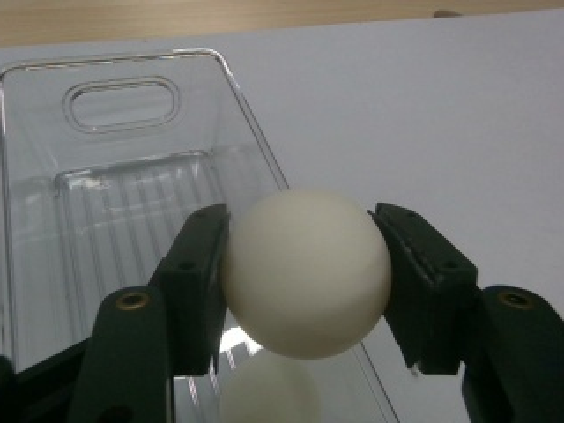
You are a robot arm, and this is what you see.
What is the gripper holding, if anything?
A white ball

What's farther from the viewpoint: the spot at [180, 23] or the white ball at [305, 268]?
the spot at [180, 23]

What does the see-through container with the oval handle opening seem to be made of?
Clear plastic

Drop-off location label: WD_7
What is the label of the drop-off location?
The drop-off location label is WD_7.

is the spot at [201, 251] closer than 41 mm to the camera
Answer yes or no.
no

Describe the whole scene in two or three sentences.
Two dark gripper fingers hold a smooth off-white ball in the foreground. Behind and below it is a clear container with a ribbed bottom and an oval handle opening, with another pale round shape visible near the bottom of the view. The container rests on a plain pale surface, with a strip of wood-toned surface along the top edge.

